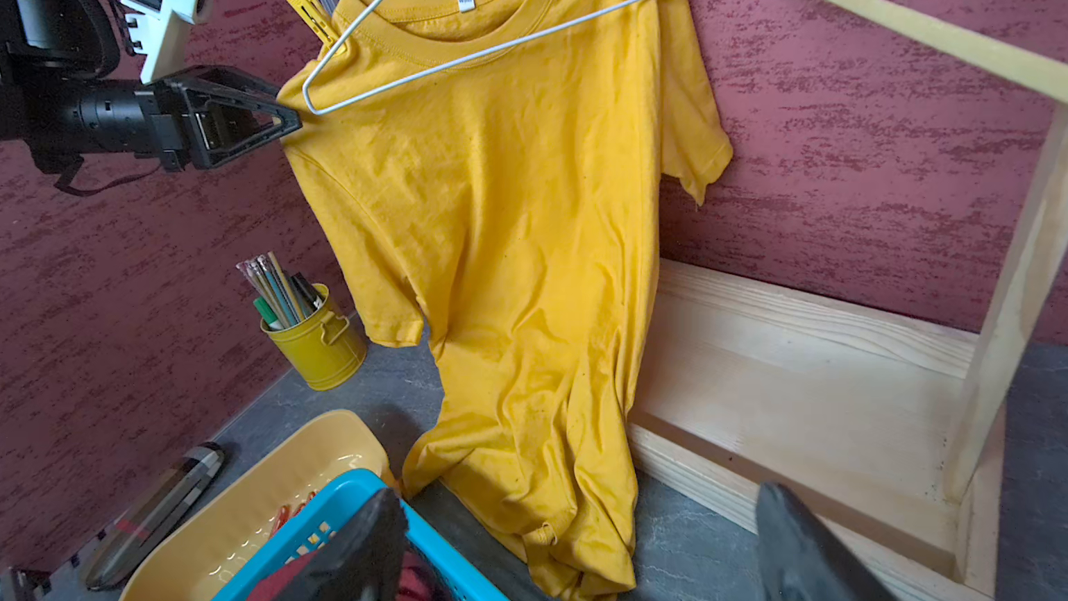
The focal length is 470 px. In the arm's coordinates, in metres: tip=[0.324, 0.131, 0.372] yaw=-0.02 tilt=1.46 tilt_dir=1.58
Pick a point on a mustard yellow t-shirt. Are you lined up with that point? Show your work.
Mustard yellow t-shirt: pixel (478, 185)
Where the gripper would land if it went straight down: below the image
Gap right in the image ≈ -0.132 m
Gap up in the image ≈ 0.394 m
Image right, in the arm's axes = (cos(yaw), sin(yaw)) = (cos(-0.02), sin(-0.02)) = (1.000, -0.020)
Image up, in the arm's axes = (-sin(yaw), cos(yaw)) = (0.020, 1.000)
Move = gap right * image right + gap up * image up = -0.132 * (1.000, -0.020) + 0.394 * (0.020, 1.000) = (-0.124, 0.397) m
New position = tip + move = (0.324, 0.131) + (-0.124, 0.397) = (0.200, 0.528) m
Distance to move = sqrt((-0.124)^2 + 0.397^2) = 0.416 m
Lined up (within 0.02 m)? 0.416 >= 0.02, so no
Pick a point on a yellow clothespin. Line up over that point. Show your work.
Yellow clothespin: pixel (316, 23)
Where the gripper would land if it went straight down: below the image
Gap right in the image ≈ -0.205 m
Gap up in the image ≈ 0.367 m
Image right, in the arm's axes = (cos(yaw), sin(yaw)) = (cos(-0.02), sin(-0.02)) = (1.000, -0.020)
Image up, in the arm's axes = (-sin(yaw), cos(yaw)) = (0.020, 1.000)
Move = gap right * image right + gap up * image up = -0.205 * (1.000, -0.020) + 0.367 * (0.020, 1.000) = (-0.198, 0.371) m
New position = tip + move = (0.324, 0.131) + (-0.198, 0.371) = (0.126, 0.502) m
Distance to move = sqrt((-0.198)^2 + 0.371^2) = 0.421 m
Lined up before moving (within 0.02 m)? 0.421 >= 0.02, so no
